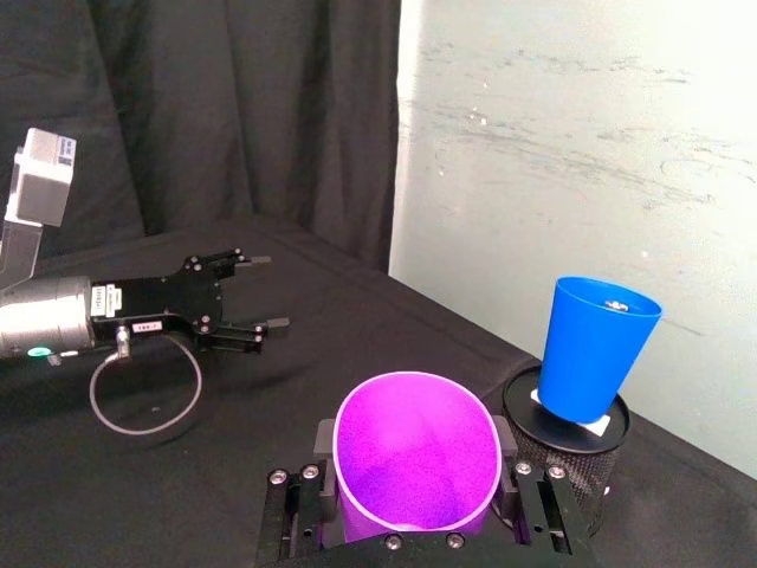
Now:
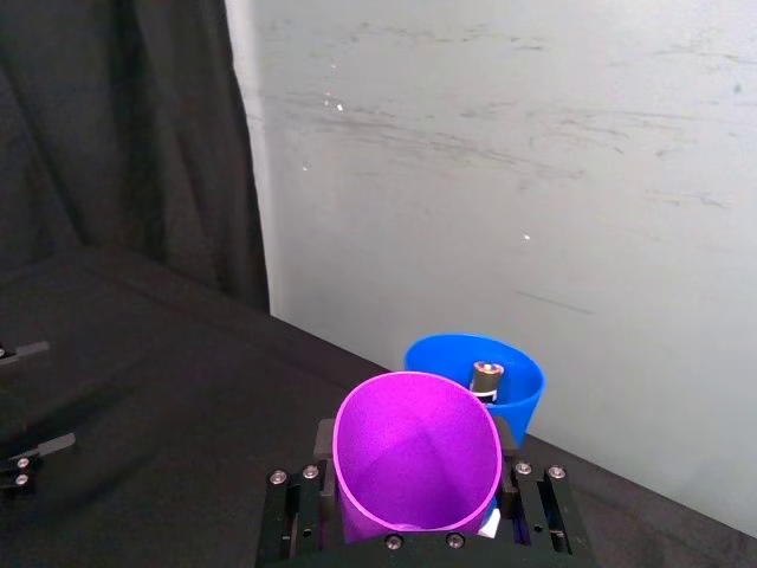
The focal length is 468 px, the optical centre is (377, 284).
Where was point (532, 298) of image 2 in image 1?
hidden
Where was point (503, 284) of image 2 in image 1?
hidden
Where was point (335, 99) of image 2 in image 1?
[480, 114]
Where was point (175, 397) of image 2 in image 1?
[331, 329]
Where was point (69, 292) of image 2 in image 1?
[245, 245]
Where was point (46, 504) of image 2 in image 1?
[243, 380]
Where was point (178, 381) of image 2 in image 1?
[332, 319]
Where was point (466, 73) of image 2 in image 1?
[608, 100]
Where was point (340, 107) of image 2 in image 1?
[483, 121]
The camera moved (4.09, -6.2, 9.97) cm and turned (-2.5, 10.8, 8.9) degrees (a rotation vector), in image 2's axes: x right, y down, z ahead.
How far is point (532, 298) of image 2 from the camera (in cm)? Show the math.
Same point in image 1: hidden, so can't triangulate
Estimated depth ≈ 67.9 cm
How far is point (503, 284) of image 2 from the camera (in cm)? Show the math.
Same point in image 1: hidden, so can't triangulate
Estimated depth ≈ 69.7 cm
